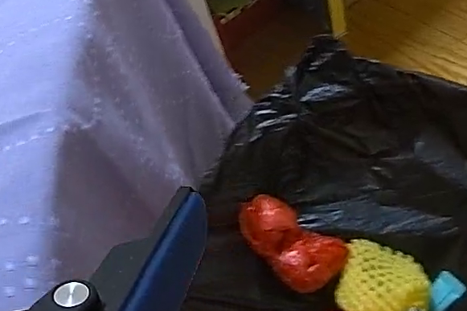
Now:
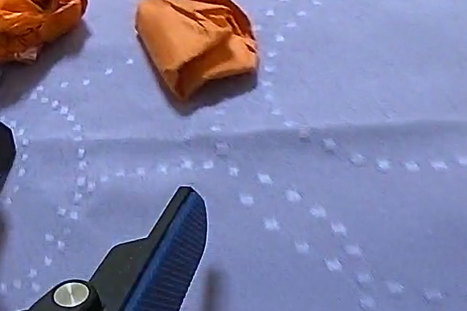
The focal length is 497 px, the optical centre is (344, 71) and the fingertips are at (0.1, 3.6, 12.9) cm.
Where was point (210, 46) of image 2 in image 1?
out of view
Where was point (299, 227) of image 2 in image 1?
out of view
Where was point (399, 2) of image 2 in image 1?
[30, 47]
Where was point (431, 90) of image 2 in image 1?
[29, 98]
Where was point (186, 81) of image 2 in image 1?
out of view
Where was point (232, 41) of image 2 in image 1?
out of view
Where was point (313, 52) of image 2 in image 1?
out of view
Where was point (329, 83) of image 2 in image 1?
out of view
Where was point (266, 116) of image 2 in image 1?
out of view
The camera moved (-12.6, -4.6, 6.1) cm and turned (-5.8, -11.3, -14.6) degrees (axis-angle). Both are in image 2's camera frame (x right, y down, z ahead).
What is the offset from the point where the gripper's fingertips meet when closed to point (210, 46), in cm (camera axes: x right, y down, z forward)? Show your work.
Match in image 1: out of view, so can't triangulate
Depth: about 15.8 cm
Right of the camera = (x - centre x) * depth / focal length = (210 - 344) * 15.8 / 497 = -4.3 cm
Down from the camera = (y - centre y) * depth / focal length = (46 - 71) * 15.8 / 497 = -0.8 cm
Offset = (right, down, depth) - fingertips = (-4.3, -0.8, 15.8) - (0.1, 3.6, 12.9) = (-4.4, -4.4, 2.9) cm
Between the fingers? no
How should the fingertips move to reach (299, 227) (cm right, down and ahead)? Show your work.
Match in image 1: out of view, so can't triangulate
Depth: about 12.9 cm
Right of the camera: about -1.2 cm
Down from the camera: about 4.2 cm
Offset = (right, down, depth) - fingertips = (-1.2, 4.2, 12.9) - (0.1, 3.6, 12.9) = (-1.3, 0.6, 0.0) cm
Between the fingers? yes
